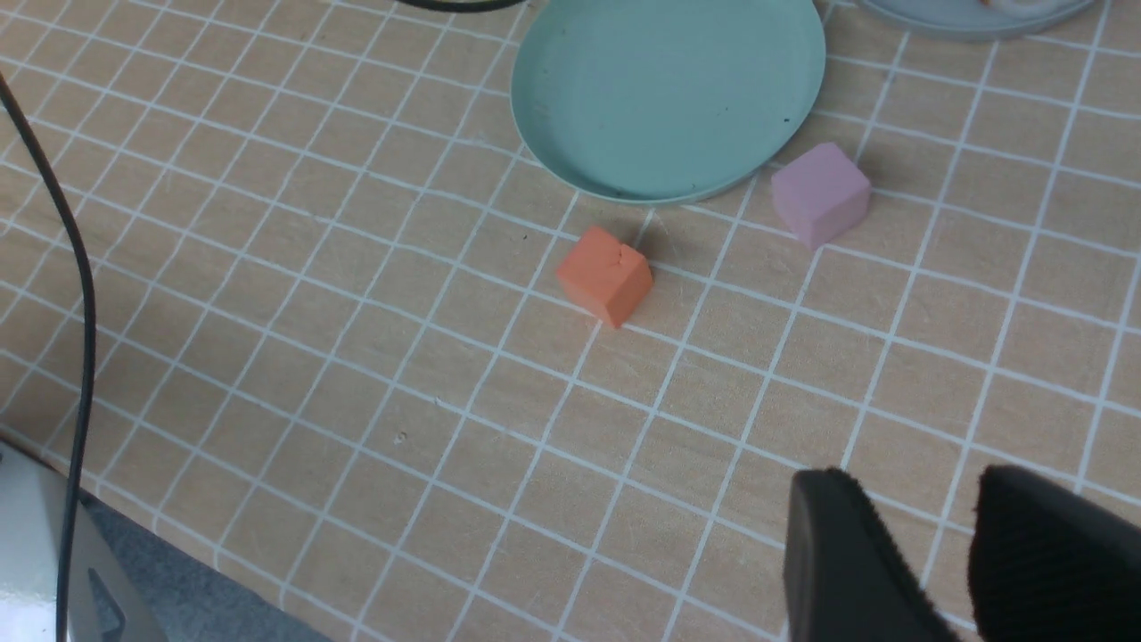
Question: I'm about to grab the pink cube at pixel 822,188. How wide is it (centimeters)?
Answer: 4.5cm

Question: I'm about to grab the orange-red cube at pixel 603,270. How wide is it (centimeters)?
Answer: 4.7cm

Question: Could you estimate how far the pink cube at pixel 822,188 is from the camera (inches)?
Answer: 16.3in

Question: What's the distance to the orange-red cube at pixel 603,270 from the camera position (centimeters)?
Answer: 42.7cm

